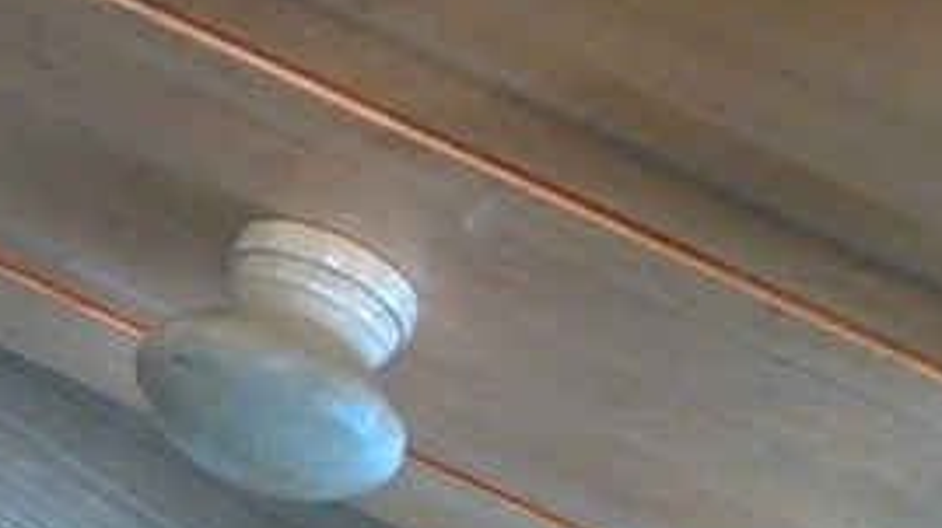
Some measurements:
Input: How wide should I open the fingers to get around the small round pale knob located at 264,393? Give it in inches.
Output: 0.8
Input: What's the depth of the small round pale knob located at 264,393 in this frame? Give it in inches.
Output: 4.2
